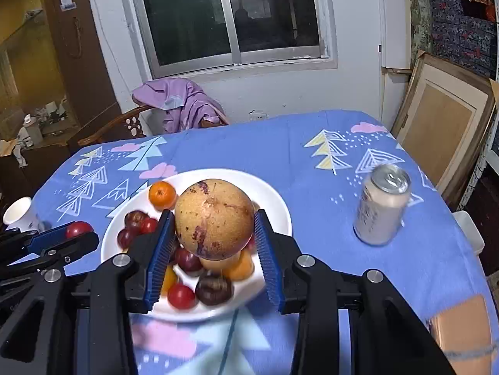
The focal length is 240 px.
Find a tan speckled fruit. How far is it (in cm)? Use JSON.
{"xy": [214, 215], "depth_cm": 11.1}
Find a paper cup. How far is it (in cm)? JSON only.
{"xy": [25, 215], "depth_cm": 31.0}
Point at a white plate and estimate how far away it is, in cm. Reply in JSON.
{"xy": [253, 185], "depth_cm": 35.3}
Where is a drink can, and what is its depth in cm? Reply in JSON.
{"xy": [386, 191], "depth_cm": 20.7}
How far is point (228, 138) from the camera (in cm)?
53.7
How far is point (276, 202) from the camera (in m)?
0.311
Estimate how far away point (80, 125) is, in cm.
113.4
